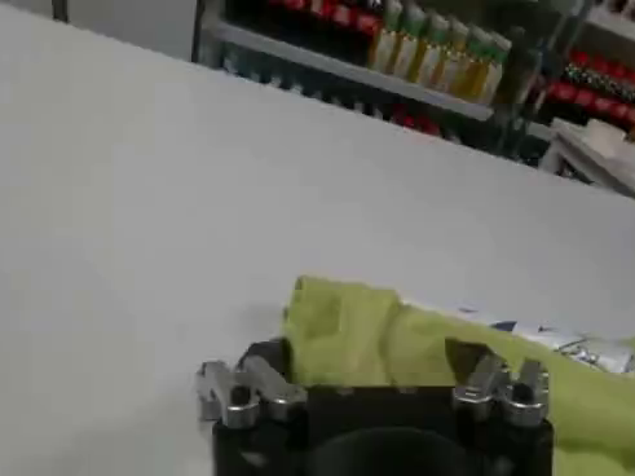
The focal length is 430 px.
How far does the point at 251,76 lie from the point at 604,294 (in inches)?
50.10

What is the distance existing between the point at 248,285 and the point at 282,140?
0.255 meters

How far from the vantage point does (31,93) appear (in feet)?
1.345

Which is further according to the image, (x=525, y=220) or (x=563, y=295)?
(x=525, y=220)

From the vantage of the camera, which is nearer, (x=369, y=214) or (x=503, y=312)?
(x=503, y=312)

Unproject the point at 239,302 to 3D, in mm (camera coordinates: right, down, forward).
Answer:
(-46, 39, 260)

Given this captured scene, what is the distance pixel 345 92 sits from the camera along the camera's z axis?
149.0 centimetres

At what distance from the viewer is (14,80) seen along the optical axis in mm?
423

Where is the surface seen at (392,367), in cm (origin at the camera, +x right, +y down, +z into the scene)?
(3.7, 6.3, 20.5)

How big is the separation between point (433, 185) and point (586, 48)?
4.561 feet

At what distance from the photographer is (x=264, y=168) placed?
16.42 inches

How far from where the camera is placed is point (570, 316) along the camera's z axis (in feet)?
1.143

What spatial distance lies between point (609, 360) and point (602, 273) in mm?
226

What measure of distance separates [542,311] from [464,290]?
7.1 centimetres

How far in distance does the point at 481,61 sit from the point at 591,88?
398mm

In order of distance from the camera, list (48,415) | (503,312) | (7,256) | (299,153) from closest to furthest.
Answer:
(48,415), (7,256), (503,312), (299,153)

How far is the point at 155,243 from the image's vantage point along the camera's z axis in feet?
0.929

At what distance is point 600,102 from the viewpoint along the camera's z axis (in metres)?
1.344

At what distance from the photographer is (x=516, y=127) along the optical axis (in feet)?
4.215

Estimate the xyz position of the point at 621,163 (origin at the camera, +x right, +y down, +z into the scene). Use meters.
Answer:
(0.727, -0.178, 0.975)

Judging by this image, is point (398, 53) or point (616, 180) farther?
point (398, 53)

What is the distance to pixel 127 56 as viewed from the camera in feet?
1.869

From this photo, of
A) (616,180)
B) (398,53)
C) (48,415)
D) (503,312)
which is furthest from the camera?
(398,53)
